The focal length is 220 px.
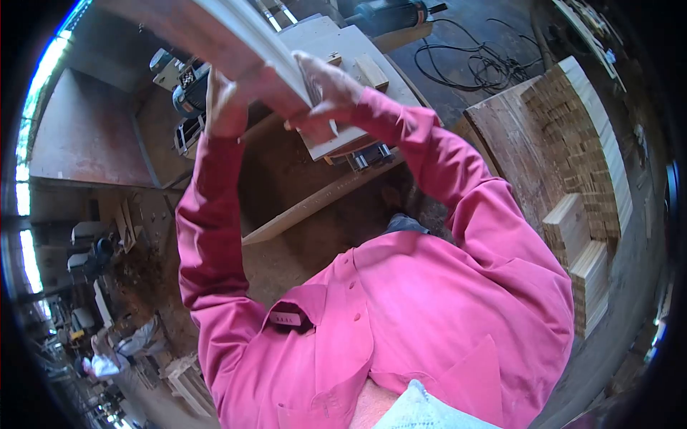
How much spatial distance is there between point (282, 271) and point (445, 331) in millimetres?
1584

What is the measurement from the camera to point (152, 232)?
5.618ft

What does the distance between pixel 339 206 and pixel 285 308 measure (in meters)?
1.216

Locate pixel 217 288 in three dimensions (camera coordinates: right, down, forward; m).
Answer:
(-0.195, 0.112, 0.285)

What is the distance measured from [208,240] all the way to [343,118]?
0.882 feet

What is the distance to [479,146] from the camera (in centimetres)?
79.8

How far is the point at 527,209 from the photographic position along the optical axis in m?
0.695

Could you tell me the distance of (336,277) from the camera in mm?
406

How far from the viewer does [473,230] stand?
0.881 feet

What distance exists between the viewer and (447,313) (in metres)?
0.202

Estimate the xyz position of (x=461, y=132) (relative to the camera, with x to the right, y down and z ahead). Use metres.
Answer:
(0.558, -0.399, 0.891)

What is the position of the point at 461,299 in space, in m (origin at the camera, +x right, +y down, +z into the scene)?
(0.129, 0.092, 0.207)

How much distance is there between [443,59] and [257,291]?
99.80 inches

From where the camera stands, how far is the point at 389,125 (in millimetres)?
315

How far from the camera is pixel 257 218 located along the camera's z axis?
64.13 inches

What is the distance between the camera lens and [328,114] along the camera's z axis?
0.308m

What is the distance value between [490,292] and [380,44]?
52.22 inches

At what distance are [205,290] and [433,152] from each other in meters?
0.405
